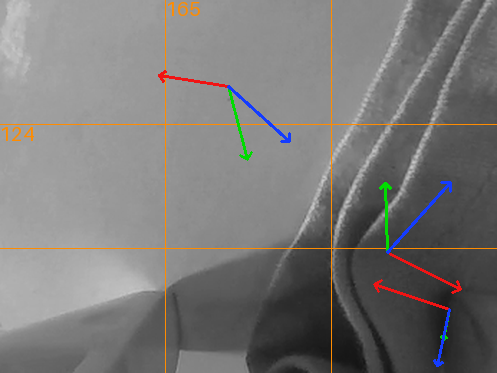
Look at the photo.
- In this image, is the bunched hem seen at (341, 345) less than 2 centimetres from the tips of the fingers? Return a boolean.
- True
